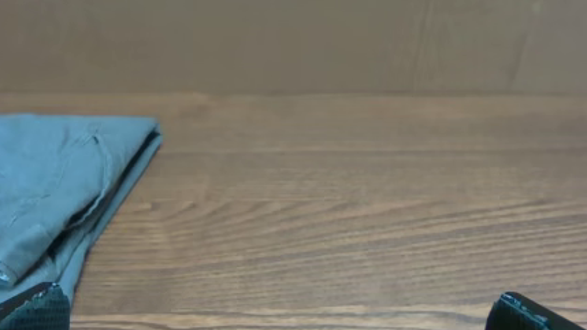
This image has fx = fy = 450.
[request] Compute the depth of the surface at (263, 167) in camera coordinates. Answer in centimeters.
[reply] Close to 45.3 centimeters.
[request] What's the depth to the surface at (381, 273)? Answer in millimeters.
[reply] About 335 millimeters from the camera.
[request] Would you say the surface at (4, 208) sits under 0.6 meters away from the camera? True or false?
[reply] true
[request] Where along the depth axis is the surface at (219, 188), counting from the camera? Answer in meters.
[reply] About 0.419 meters.
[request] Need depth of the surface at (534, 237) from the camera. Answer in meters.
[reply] Roughly 0.378 meters from the viewpoint.
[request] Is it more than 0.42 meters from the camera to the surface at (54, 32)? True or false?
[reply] true
